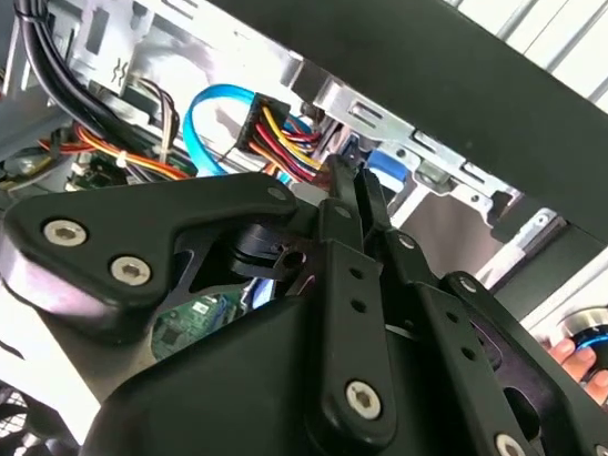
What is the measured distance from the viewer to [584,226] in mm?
155

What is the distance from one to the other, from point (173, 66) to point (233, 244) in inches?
9.70

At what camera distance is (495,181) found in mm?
155

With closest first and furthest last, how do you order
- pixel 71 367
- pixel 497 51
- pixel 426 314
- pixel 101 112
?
pixel 71 367, pixel 426 314, pixel 497 51, pixel 101 112

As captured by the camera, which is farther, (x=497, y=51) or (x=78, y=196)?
(x=497, y=51)

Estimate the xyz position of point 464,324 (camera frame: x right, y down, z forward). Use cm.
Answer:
(3.5, 2.1, 9.4)

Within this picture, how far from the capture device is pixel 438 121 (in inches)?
5.58

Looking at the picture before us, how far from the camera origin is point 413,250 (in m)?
0.13

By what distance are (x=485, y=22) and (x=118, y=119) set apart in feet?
0.78

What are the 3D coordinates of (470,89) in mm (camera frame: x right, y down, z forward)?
(53, -44, 135)

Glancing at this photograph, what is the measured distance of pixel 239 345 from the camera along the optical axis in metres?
0.07

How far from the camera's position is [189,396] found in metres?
0.06

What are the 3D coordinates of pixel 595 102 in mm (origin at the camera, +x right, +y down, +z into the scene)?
(204, -88, 297)

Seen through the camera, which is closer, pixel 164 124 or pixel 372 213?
pixel 372 213

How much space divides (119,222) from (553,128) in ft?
0.43

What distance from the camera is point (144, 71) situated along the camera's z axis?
31.8 centimetres

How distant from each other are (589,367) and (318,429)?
0.40 metres

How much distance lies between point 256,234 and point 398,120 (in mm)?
68

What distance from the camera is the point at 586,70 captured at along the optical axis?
0.29 metres

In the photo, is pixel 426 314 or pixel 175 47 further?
pixel 175 47

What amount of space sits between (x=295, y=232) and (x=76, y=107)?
6.58 inches

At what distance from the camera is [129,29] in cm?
24.7

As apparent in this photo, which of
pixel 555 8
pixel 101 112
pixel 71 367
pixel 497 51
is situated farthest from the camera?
pixel 555 8
